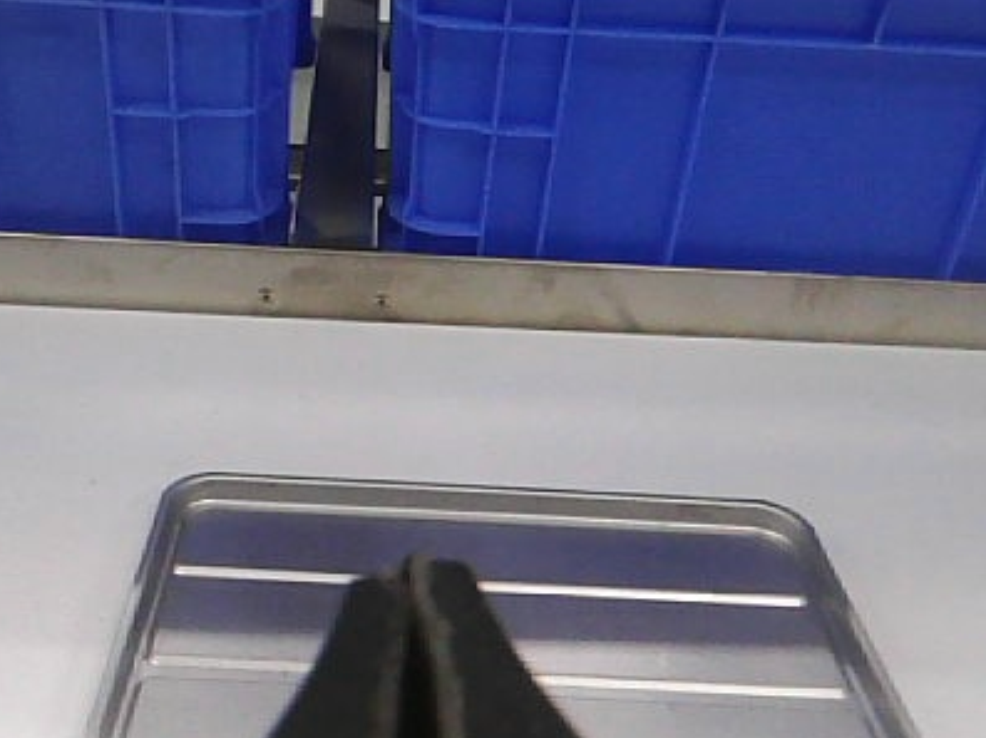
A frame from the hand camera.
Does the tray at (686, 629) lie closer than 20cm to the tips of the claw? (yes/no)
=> no
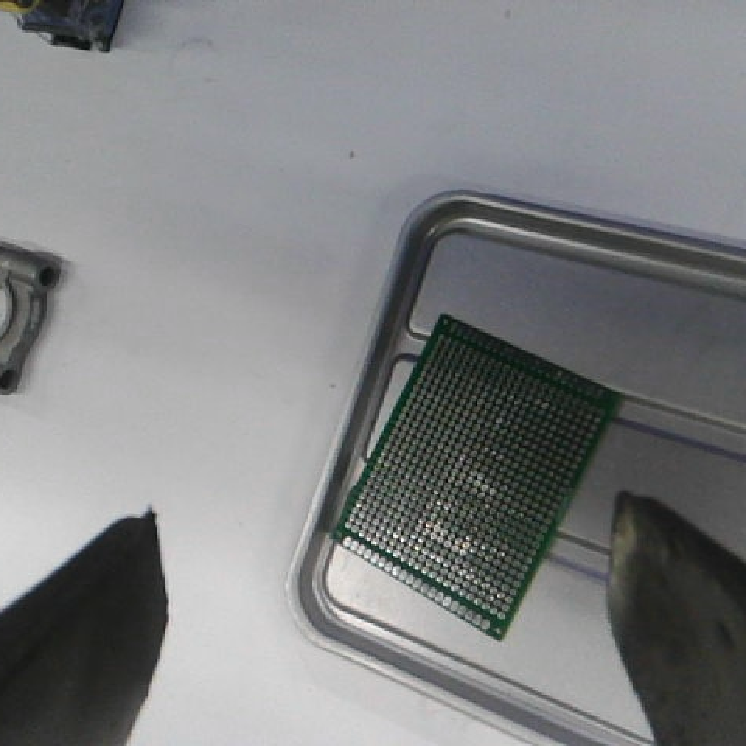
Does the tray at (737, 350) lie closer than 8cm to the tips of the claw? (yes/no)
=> no
